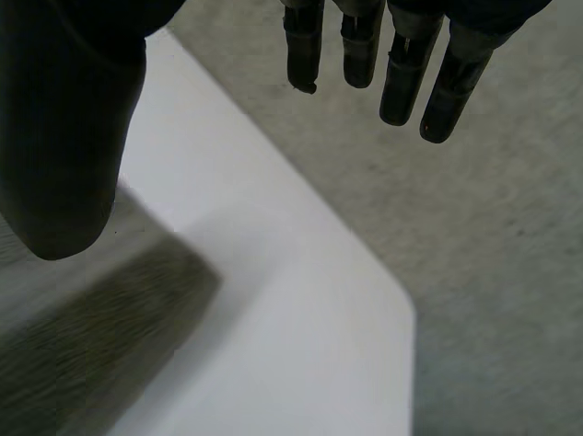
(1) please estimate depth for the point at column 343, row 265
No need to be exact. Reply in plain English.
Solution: It's 55 centimetres away.
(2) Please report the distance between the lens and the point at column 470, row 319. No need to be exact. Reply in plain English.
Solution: It's roughly 64 centimetres from the lens.
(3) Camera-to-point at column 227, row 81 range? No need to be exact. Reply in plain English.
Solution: About 63 centimetres.
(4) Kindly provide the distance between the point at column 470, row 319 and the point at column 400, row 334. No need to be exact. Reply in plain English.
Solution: About 18 centimetres apart.
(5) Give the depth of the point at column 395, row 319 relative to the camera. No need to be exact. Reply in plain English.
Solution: Approximately 56 centimetres.
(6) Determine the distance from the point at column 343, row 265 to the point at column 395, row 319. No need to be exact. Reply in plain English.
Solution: About 12 centimetres apart.
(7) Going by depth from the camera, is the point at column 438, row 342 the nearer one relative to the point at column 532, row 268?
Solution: No.
